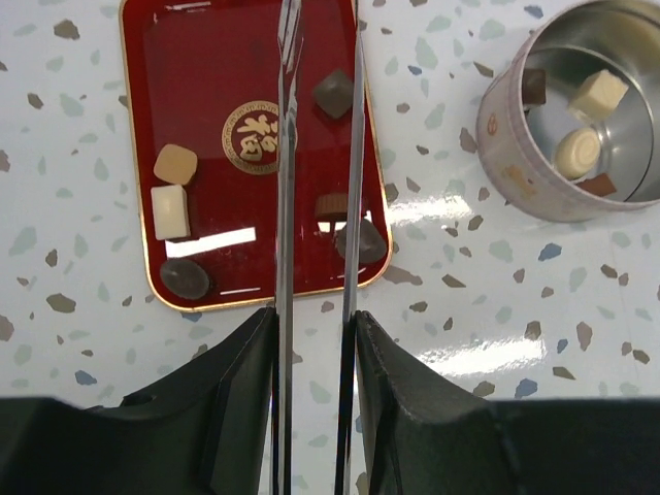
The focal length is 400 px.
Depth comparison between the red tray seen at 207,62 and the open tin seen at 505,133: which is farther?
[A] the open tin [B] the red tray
B
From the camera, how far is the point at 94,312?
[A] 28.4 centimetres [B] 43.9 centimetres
A
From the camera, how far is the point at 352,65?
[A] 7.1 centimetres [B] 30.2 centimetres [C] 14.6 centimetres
B
